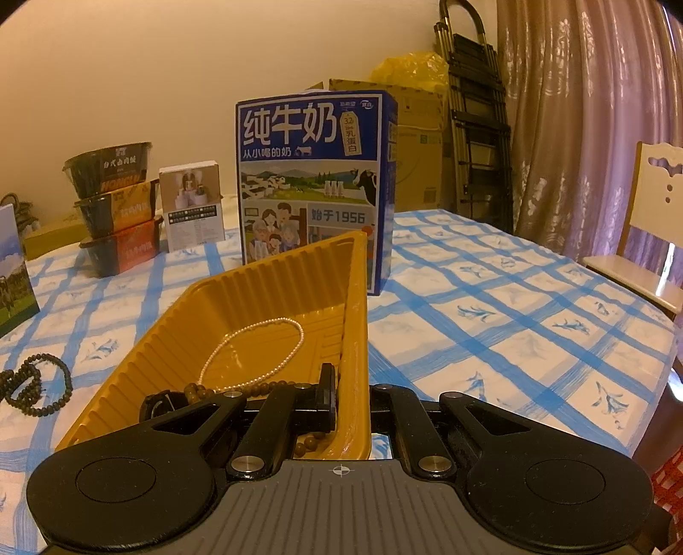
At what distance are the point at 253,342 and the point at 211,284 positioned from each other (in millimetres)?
86

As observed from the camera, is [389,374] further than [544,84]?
No

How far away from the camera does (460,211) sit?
4.806 ft

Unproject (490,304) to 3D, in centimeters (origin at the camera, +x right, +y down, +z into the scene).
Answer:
(21.4, 1.3, 42.4)

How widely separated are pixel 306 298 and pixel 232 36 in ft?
4.008

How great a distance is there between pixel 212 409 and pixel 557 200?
1.771m

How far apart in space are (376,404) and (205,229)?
65.7 centimetres

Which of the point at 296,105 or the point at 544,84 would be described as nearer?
the point at 296,105

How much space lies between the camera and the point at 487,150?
1.448 meters

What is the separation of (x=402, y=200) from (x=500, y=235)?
316mm

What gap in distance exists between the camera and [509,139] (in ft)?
4.815

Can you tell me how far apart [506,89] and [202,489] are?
2047 mm

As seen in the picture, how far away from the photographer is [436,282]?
486mm

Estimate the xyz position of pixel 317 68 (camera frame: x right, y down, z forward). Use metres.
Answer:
(-0.099, -0.950, 1.088)

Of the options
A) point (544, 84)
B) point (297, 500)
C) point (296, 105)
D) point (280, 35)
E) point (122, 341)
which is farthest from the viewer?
point (544, 84)

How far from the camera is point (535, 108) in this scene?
1242 mm

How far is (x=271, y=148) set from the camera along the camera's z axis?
406 mm

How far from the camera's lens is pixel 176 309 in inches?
11.76

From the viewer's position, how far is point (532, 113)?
1.268 meters

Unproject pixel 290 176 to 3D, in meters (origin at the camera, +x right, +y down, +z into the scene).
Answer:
(-0.069, -0.164, 0.415)

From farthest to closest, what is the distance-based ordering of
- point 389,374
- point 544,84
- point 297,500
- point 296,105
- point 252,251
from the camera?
point 544,84, point 252,251, point 296,105, point 389,374, point 297,500

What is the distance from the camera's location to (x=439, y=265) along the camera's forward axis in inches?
21.74

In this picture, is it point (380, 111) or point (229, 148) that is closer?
point (380, 111)
